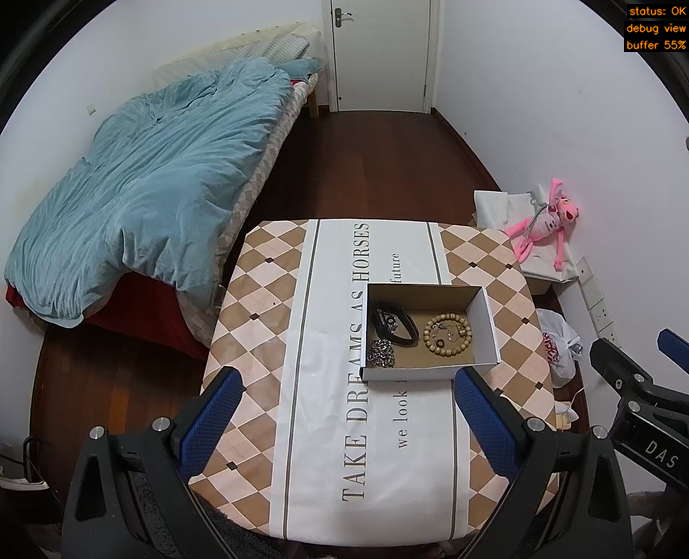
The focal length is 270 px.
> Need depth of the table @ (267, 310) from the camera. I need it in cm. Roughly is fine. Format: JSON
{"value_cm": 42}
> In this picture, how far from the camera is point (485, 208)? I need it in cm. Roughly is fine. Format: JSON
{"value_cm": 92}
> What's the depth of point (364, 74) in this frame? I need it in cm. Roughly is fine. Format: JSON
{"value_cm": 170}
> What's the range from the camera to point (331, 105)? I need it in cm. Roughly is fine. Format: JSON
{"value_cm": 197}
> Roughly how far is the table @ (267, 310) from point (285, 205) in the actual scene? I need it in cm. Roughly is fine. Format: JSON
{"value_cm": 98}
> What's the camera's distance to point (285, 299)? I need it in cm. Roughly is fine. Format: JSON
{"value_cm": 43}
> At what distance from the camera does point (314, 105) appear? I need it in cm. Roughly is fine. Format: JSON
{"value_cm": 186}
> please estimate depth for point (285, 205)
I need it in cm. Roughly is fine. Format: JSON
{"value_cm": 126}
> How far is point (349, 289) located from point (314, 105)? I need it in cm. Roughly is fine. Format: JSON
{"value_cm": 218}
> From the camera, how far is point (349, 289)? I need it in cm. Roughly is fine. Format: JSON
{"value_cm": 44}
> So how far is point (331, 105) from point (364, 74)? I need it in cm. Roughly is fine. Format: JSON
{"value_cm": 44}
